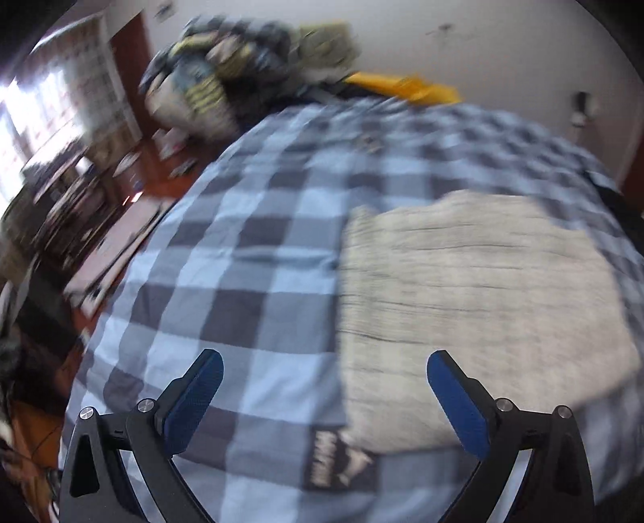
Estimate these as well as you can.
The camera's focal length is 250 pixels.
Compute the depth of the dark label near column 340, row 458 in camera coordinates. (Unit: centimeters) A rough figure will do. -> approximately 19 centimeters
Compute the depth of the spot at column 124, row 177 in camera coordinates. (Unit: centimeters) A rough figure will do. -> approximately 128 centimeters
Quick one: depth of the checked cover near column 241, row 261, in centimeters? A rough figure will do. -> approximately 34 centimeters
